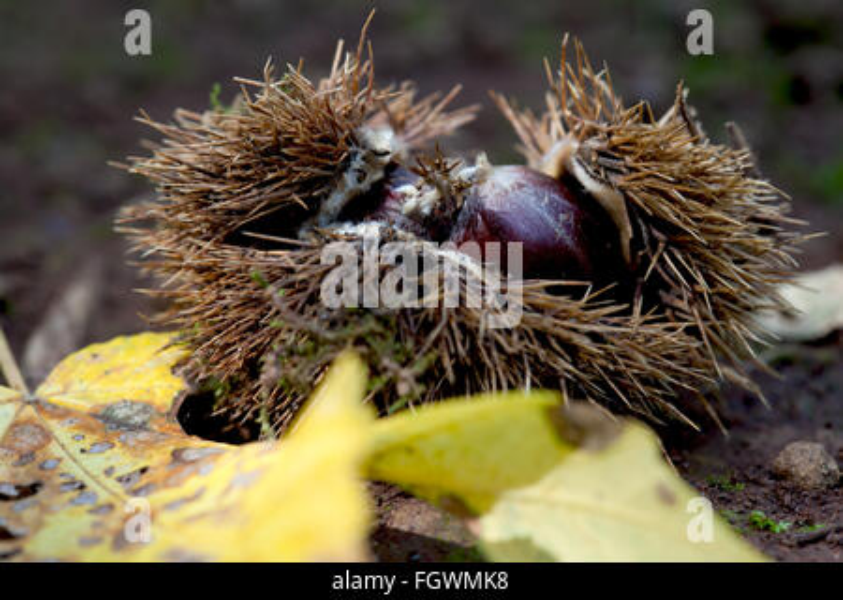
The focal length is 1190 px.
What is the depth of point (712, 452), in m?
0.20
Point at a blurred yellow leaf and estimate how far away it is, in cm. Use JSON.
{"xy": [551, 482], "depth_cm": 14.3}
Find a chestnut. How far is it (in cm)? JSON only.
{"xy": [540, 225], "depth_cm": 17.9}
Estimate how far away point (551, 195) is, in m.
0.18
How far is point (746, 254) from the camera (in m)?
0.19
